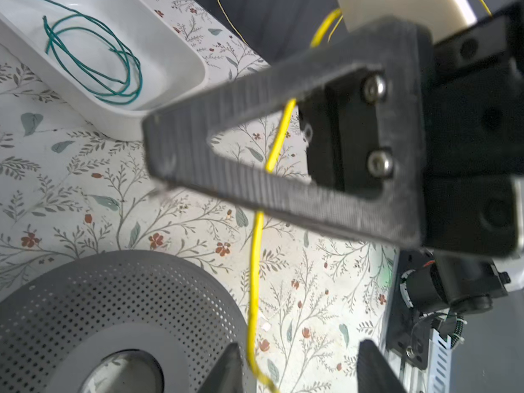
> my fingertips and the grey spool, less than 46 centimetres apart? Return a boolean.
true
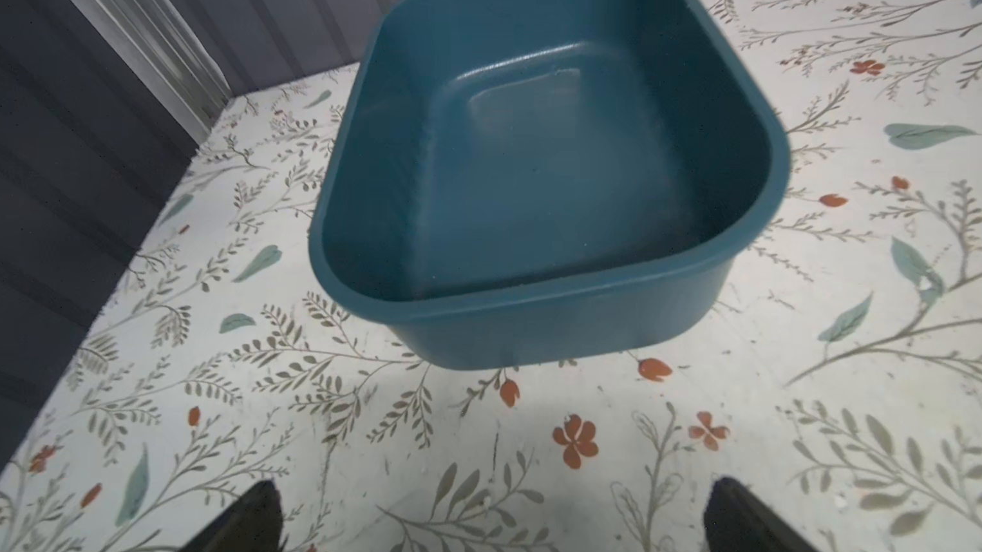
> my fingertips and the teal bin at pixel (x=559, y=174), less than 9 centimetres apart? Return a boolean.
false
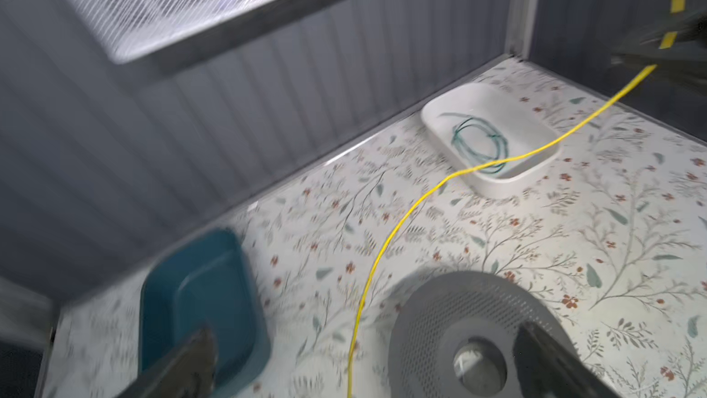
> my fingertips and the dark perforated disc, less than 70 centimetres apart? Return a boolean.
true
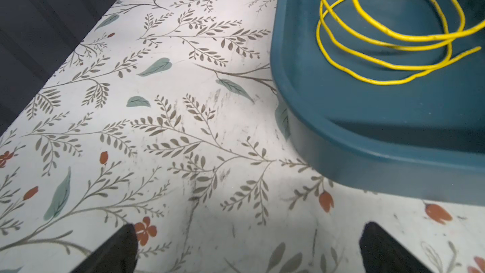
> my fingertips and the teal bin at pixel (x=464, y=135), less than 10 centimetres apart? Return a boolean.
false
